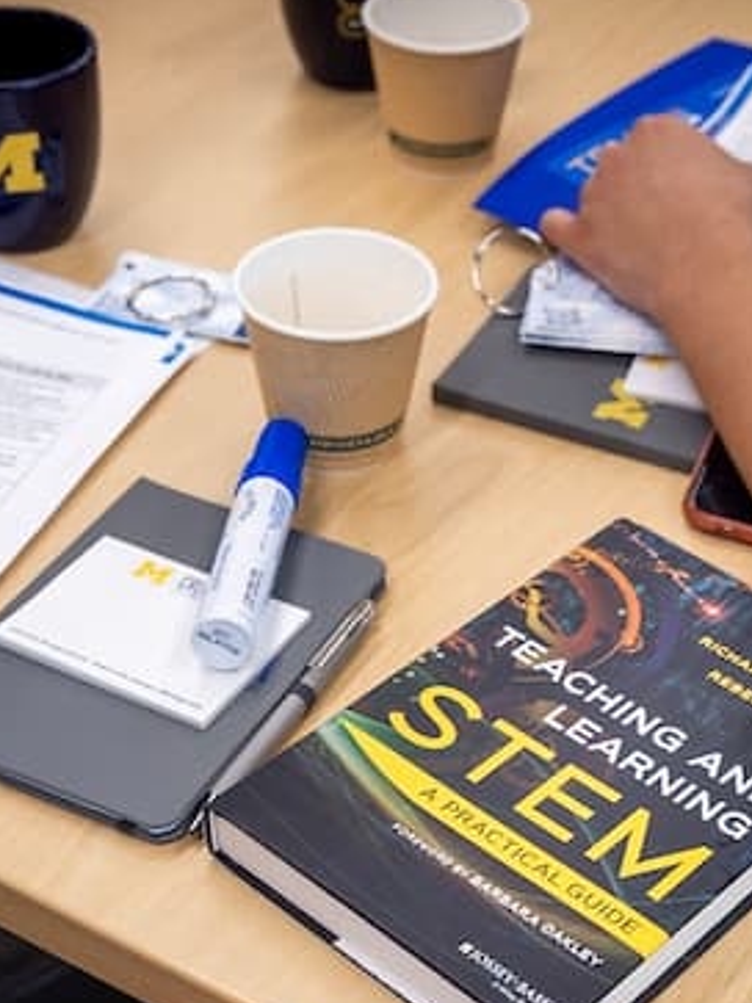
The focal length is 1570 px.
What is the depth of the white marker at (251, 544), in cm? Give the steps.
Edges: (284, 418), (219, 671)
Real size parallel to the image plane ~ 11.9 cm
Size in pixels = sqrt((284 - 219)**2 + (671 - 418)**2) = 261 px
Depth = focal length * real size / size in pixels = 1570 * 11.9 / 261 = 71.6 cm
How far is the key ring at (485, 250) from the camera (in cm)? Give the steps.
Edges: (532, 229), (490, 314)
Real size parallel to the image plane ~ 5.9 cm
Size in pixels = sqrt((532 - 490)**2 + (314 - 229)**2) = 95 px
Depth = focal length * real size / size in pixels = 1570 * 5.9 / 95 = 97.5 cm
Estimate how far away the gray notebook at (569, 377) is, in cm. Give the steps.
Edges: (491, 313), (683, 471)
Real size parallel to the image plane ~ 13.6 cm
Size in pixels = sqrt((683 - 491)**2 + (471 - 313)**2) = 249 px
Depth = focal length * real size / size in pixels = 1570 * 13.6 / 249 = 85.8 cm
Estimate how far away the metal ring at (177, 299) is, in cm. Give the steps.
Edges: (129, 291), (216, 310)
Real size parallel to the image plane ~ 5.2 cm
Size in pixels = sqrt((216 - 129)**2 + (310 - 291)**2) = 89 px
Depth = focal length * real size / size in pixels = 1570 * 5.2 / 89 = 91.7 cm
